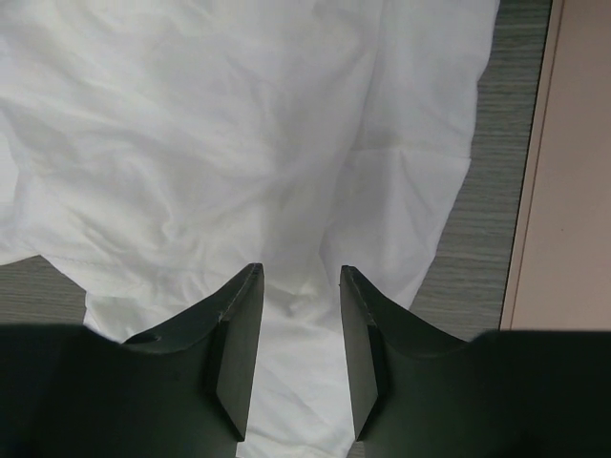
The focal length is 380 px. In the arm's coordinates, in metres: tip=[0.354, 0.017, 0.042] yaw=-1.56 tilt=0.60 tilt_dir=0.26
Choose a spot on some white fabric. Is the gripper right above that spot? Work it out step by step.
White fabric: pixel (192, 140)
Spot straight below the gripper: (310, 250)
Error right in the image: about -0.054 m
Error up in the image: about 0.049 m
Image right, in the arm's axes = (cos(yaw), sin(yaw)) = (cos(-1.56), sin(-1.56)) = (0.011, -1.000)
Image up, in the arm's axes = (-sin(yaw), cos(yaw)) = (1.000, 0.011)
Move = error right * image right + error up * image up = -0.054 * (0.011, -1.000) + 0.049 * (1.000, 0.011) = (0.048, 0.055) m
Target = tip + move = (0.354, 0.017) + (0.048, 0.055) = (0.402, 0.072) m
Length of the move = sqrt(0.048^2 + 0.055^2) = 0.073 m
Lined up (within 0.02 m)? 0.073 >= 0.02, so no
